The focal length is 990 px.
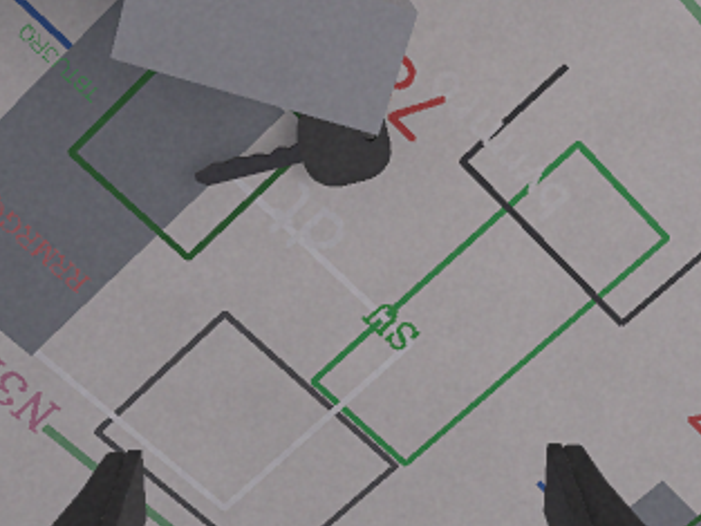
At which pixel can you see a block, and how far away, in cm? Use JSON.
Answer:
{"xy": [263, 23], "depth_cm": 23.5}

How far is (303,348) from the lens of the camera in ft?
1.060

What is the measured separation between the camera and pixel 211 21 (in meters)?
0.234

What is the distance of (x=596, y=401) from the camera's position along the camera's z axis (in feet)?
1.096

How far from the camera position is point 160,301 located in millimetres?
315

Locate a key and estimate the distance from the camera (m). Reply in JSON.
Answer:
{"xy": [319, 155], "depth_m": 0.295}

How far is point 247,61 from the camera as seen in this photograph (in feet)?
0.782
